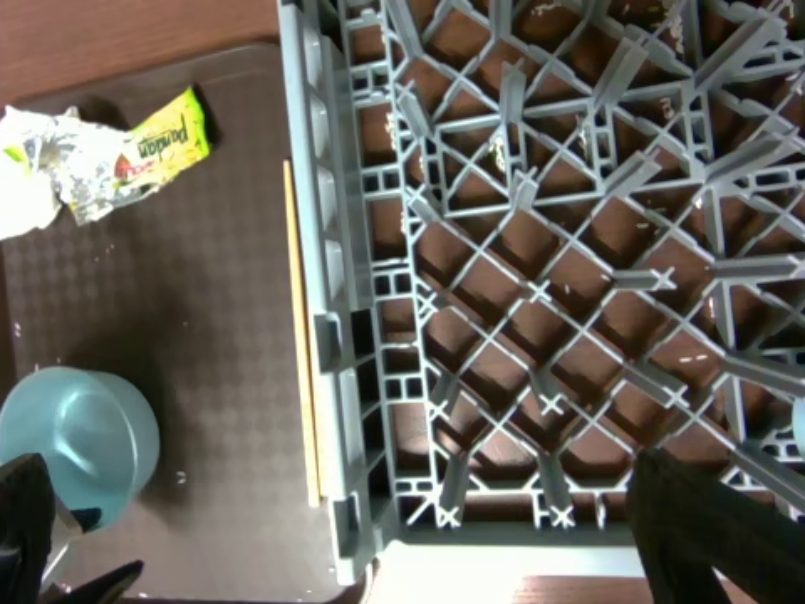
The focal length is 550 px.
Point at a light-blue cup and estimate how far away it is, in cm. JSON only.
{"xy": [77, 416], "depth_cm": 41.6}
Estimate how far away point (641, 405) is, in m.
0.326
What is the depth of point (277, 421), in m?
0.387
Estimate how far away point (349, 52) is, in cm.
35.4
